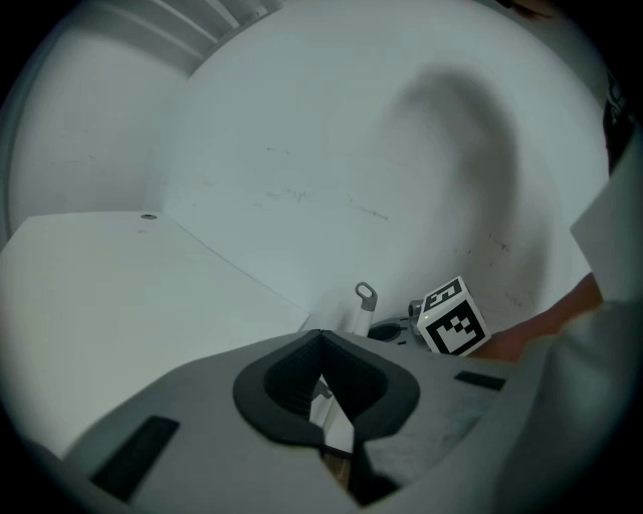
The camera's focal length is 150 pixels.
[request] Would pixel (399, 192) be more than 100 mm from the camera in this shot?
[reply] yes
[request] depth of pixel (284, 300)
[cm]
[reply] 34.3 cm, roughly.
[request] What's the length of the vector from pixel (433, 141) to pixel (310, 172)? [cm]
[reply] It's about 25.3 cm.
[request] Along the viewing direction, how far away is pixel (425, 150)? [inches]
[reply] Somewhere near 8.6 in.
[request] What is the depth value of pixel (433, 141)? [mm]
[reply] Estimated at 208 mm.
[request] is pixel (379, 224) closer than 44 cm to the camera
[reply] yes
